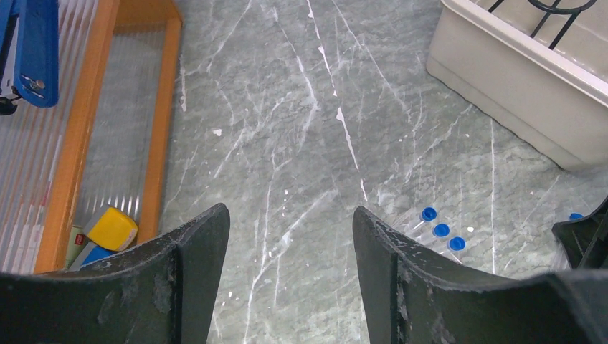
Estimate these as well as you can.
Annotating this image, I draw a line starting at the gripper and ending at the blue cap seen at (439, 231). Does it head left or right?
right

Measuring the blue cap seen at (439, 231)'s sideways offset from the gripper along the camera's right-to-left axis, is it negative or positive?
negative

